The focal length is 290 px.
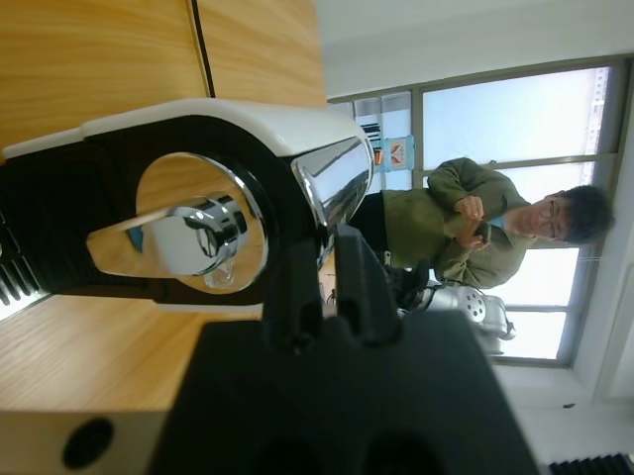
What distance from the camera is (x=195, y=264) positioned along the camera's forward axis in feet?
0.370

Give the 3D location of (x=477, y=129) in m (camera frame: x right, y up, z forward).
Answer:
(1.141, 0.942, 2.166)

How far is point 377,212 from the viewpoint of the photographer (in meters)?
1.238

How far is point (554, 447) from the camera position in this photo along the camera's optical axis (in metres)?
2.131

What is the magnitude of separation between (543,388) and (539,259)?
1124 millimetres

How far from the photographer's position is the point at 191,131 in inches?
4.59

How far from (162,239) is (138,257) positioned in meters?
0.013

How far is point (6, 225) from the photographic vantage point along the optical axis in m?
0.168

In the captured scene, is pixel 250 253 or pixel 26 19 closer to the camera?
pixel 250 253

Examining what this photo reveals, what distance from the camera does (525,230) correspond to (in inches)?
39.70

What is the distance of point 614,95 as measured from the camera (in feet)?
5.905

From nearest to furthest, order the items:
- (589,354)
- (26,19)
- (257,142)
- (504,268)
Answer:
(257,142)
(26,19)
(504,268)
(589,354)

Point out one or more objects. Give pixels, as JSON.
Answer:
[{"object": "person", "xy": [465, 229]}]

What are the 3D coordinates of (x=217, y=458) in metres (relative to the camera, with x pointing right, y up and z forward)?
(-0.014, -0.028, 0.040)

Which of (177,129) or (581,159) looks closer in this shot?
(177,129)

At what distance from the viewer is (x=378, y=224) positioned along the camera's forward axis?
1.233 m

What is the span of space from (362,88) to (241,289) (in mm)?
2425

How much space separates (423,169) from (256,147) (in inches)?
99.25
